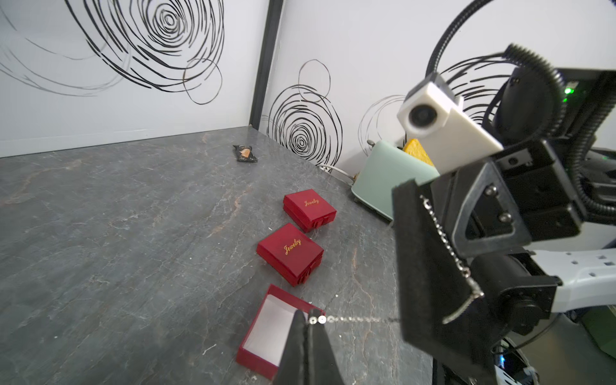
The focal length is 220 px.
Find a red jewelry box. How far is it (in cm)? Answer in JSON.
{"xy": [306, 207], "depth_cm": 44.3}
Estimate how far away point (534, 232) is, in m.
0.160
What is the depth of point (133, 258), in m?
0.291
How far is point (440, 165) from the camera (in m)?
0.202
